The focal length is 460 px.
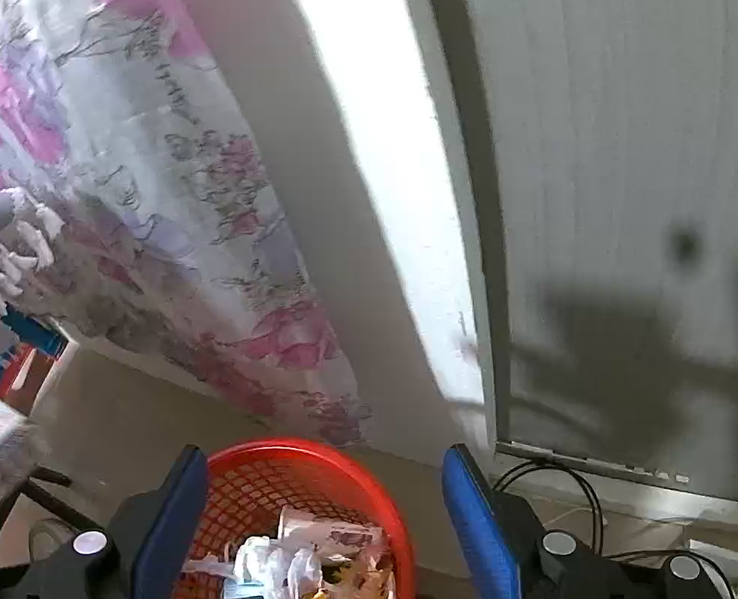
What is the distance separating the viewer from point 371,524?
1.121 ft

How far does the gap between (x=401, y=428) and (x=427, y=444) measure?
0.180 feet

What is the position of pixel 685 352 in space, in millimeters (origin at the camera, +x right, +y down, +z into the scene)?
(275, 39, 325)

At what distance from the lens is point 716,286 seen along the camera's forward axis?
0.265 meters

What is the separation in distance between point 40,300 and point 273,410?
21.67 inches

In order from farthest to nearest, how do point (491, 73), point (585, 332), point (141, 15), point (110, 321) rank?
point (110, 321) → point (585, 332) → point (491, 73) → point (141, 15)

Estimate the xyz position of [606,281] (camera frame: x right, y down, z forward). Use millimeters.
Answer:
(181, -16, 316)

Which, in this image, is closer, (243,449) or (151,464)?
(243,449)

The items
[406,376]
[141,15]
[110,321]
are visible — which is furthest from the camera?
[110,321]

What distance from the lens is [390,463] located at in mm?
706

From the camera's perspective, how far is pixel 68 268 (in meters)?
0.475

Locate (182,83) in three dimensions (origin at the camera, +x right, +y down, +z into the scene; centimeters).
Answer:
(-8.4, -10.3, 18.5)

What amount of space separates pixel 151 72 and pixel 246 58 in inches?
3.05

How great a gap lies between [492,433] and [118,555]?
1.831 feet

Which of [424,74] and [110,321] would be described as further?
[110,321]

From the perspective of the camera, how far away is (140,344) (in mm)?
572

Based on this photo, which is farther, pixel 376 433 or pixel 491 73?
pixel 376 433

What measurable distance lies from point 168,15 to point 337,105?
112 millimetres

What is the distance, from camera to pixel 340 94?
24.4 cm

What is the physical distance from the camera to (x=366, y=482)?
282mm

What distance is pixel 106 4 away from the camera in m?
0.142

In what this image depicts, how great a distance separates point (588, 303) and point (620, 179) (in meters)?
0.122

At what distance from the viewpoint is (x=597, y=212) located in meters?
0.276
